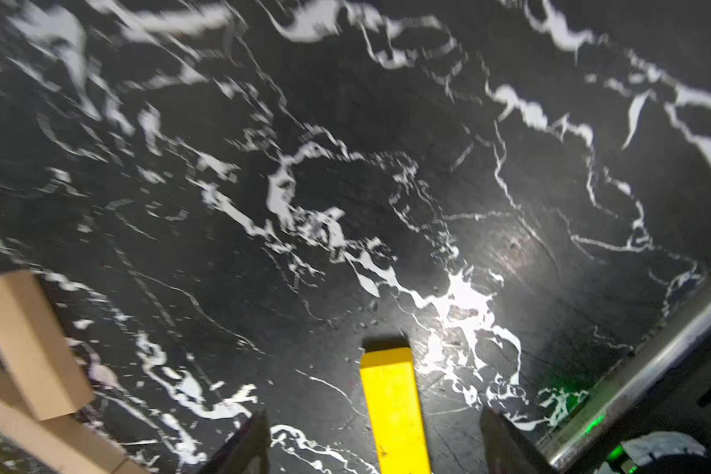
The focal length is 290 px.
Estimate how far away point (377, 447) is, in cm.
17.1
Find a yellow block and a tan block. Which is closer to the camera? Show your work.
Yellow block: pixel (387, 368), depth ≈ 15.9 cm
Tan block: pixel (45, 381), depth ≈ 18.2 cm
Comparison: 15.9 < 18.2
Answer: yellow block
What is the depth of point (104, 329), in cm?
18.7
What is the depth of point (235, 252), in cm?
16.7
